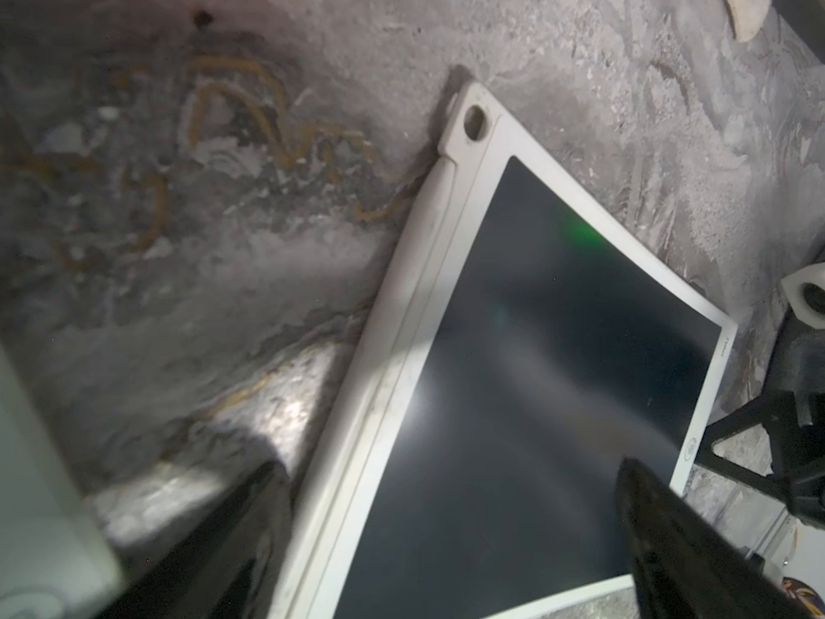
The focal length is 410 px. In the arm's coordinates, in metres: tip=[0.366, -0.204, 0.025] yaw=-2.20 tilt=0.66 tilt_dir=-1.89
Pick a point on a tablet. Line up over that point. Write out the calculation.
Tablet: at (539, 361)
Going straight down, the gripper lands at: (420, 451)
Error right in the image ≈ 0.046 m
Error up in the image ≈ 0.008 m
Image right, in the arm's axes = (cos(yaw), sin(yaw)) = (cos(-2.20), sin(-2.20)) = (-0.589, -0.808)
Image up, in the arm's axes = (-sin(yaw), cos(yaw)) = (0.808, -0.589)
Move = error right · image right + error up · image up = 0.046 · (-0.589, -0.808) + 0.008 · (0.808, -0.589) = (-0.021, -0.042) m
New position = tip + move = (0.366, -0.204) + (-0.021, -0.042) = (0.345, -0.246) m
Distance to move = √((-0.021)² + (-0.042)²) = 0.047 m
Lined up before the move (within 0.02 m)? 0.047 ≥ 0.02, so no
